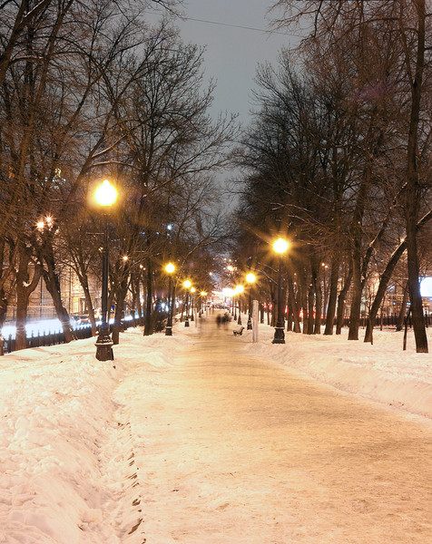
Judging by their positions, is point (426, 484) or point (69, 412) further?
point (69, 412)

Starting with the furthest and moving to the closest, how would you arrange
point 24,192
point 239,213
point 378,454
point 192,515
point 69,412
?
1. point 239,213
2. point 24,192
3. point 69,412
4. point 378,454
5. point 192,515

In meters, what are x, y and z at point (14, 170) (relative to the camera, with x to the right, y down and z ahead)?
(-5.05, -2.53, 14.48)

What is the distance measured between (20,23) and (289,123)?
23.3 m

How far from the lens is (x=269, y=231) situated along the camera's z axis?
142 feet

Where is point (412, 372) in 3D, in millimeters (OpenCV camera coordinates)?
(4287, 2188, 12625)

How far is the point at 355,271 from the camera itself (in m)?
26.3

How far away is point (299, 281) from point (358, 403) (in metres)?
28.9

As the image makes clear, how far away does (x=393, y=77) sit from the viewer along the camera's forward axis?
1841 cm

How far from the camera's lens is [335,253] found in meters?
27.3

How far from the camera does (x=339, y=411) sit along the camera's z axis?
9.89 metres

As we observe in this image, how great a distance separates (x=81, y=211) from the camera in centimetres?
2791

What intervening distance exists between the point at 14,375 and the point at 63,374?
1026 millimetres

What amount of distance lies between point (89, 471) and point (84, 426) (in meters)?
1.80

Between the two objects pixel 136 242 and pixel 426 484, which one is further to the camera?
pixel 136 242

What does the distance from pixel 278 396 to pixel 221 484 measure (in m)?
5.97

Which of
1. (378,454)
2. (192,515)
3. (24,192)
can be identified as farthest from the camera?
(24,192)

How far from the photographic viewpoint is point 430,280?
2773 inches

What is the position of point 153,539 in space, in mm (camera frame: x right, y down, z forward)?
(-478, 2062, 4449)

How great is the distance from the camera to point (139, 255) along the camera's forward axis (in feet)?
94.7

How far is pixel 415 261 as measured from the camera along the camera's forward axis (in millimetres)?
17438

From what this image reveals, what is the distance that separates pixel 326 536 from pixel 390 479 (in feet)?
5.48
